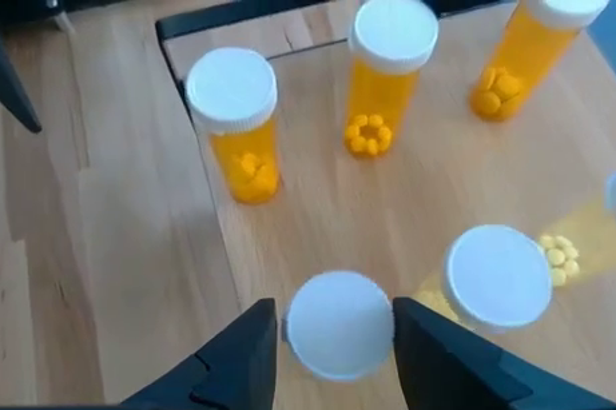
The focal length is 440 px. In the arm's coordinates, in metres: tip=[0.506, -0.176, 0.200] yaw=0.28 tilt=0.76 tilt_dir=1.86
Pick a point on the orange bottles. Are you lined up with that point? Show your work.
Orange bottles: pixel (235, 138)
Where the gripper would land if lowered straight down: (342, 315)
Offset right in the picture ~ -0.030 m
Offset up in the picture ~ 0.054 m
Picture right, in the arm's axes = (cos(yaw), sin(yaw)) = (cos(0.28), sin(0.28)) = (0.961, 0.276)
Picture up, in the arm's axes = (-sin(yaw), cos(yaw)) = (-0.276, 0.961)
Move = offset right * picture right + offset up * picture up = -0.030 * (0.961, 0.276) + 0.054 * (-0.276, 0.961) = (-0.044, 0.044) m
Target = tip + move = (0.506, -0.176) + (-0.044, 0.044) = (0.462, -0.132) m
Distance to move = sqrt((-0.044)**2 + 0.044**2) = 0.062 m
Lined up (within 0.02 m)? 0.062 >= 0.02, so no
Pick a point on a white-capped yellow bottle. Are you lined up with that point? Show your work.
White-capped yellow bottle: pixel (340, 325)
Where the gripper would land if lowered straight down: (342, 315)
Offset right in the picture ~ -0.001 m
Offset up in the picture ~ -0.004 m
Picture right, in the arm's axes = (cos(yaw), sin(yaw)) = (cos(0.28), sin(0.28)) = (0.961, 0.276)
Picture up, in the arm's axes = (-sin(yaw), cos(yaw)) = (-0.276, 0.961)
Move = offset right * picture right + offset up * picture up = -0.001 * (0.961, 0.276) + (-0.004) * (-0.276, 0.961) = (0.000, -0.004) m
Target = tip + move = (0.506, -0.176) + (0.000, -0.004) = (0.506, -0.180) m
Distance to move = sqrt(0.000**2 + (-0.004)**2) = 0.004 m
Lined up (within 0.02 m)? 0.004 < 0.02, so yes
